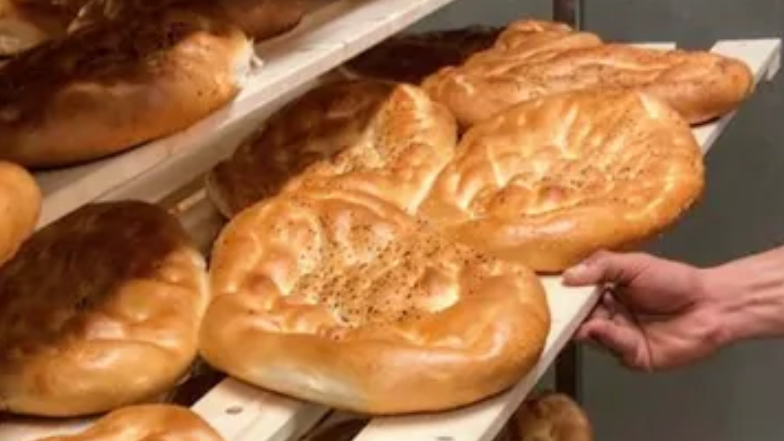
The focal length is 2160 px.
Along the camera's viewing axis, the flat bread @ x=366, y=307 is 1.4m out.
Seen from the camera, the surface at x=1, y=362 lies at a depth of 1.3m.
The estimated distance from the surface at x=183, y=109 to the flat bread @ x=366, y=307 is 0.2m.
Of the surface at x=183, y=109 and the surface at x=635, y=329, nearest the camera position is the surface at x=183, y=109.
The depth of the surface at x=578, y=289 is 1.5m.
